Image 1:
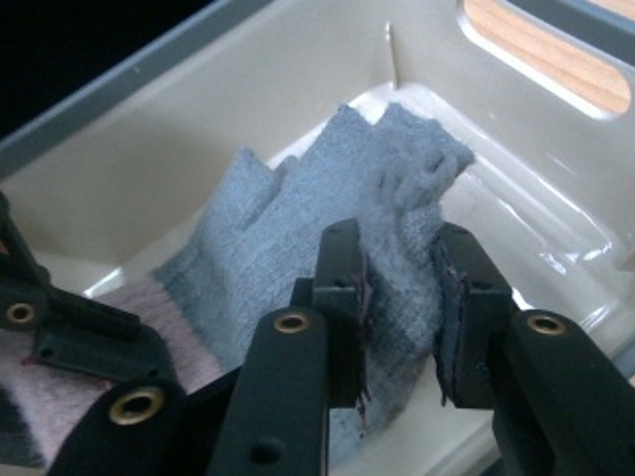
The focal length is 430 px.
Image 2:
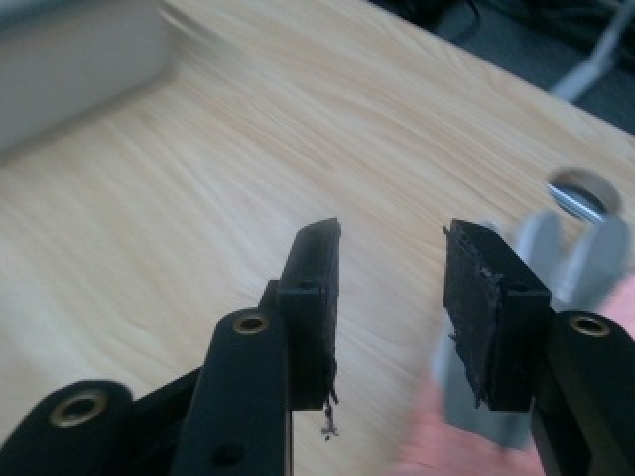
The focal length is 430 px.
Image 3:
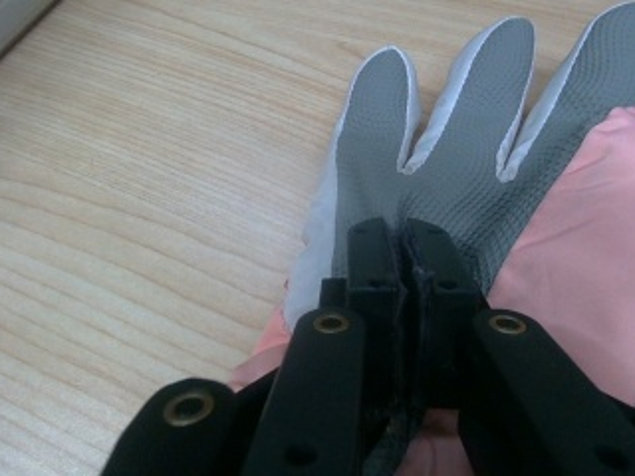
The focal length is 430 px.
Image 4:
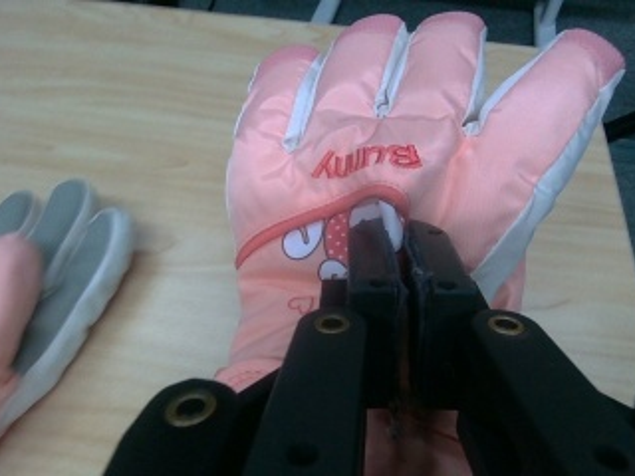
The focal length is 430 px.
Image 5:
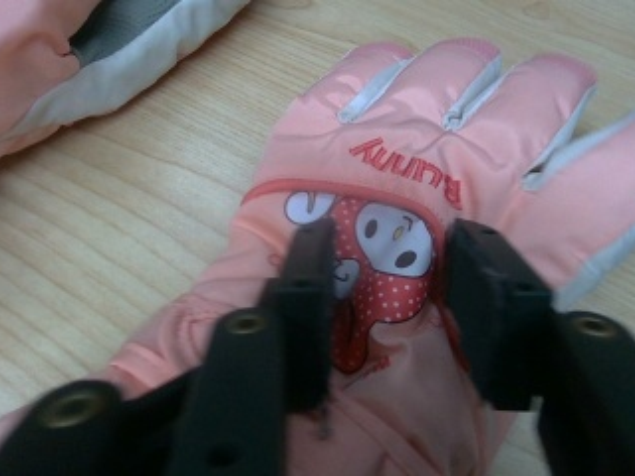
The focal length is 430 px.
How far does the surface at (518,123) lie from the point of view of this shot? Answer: 11.6 cm
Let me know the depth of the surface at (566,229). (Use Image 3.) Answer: 9.9 cm
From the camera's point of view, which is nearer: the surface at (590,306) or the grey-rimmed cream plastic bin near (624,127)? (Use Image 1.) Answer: The grey-rimmed cream plastic bin near (624,127)
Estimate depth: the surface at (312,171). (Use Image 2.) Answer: 29.5 cm
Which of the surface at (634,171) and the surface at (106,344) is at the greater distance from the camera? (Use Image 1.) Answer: The surface at (634,171)
